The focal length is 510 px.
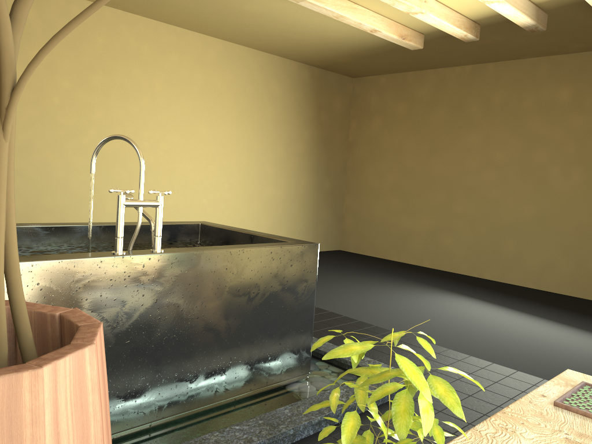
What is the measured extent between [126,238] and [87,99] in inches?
106

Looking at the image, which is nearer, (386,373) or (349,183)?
(386,373)

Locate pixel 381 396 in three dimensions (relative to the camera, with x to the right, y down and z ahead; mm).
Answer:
(97, 206, 579)

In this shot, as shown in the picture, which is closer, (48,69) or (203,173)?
(48,69)

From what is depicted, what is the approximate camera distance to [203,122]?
19.9 ft

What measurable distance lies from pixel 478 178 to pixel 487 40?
1.74 m

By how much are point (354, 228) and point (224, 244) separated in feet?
16.0

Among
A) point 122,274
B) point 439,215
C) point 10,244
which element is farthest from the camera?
point 439,215

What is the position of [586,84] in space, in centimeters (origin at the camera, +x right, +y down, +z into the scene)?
(314, -140, 554)

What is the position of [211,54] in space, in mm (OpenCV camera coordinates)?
(-992, -1890, 6048)

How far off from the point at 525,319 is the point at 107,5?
494cm

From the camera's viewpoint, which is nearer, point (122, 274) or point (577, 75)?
point (122, 274)

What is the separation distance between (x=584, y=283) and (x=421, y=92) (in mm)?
3152

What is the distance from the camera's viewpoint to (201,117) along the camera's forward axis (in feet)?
19.8

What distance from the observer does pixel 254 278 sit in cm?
241

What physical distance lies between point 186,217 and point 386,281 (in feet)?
7.96

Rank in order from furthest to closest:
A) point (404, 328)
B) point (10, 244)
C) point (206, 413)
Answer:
point (404, 328) → point (206, 413) → point (10, 244)

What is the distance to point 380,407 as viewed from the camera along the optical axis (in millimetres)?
2505

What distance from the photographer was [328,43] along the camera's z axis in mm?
5957

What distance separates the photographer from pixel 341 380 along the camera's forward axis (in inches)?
109

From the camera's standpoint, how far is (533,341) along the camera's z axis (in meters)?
3.81

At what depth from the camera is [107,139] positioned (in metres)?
2.05

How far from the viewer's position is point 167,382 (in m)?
2.13
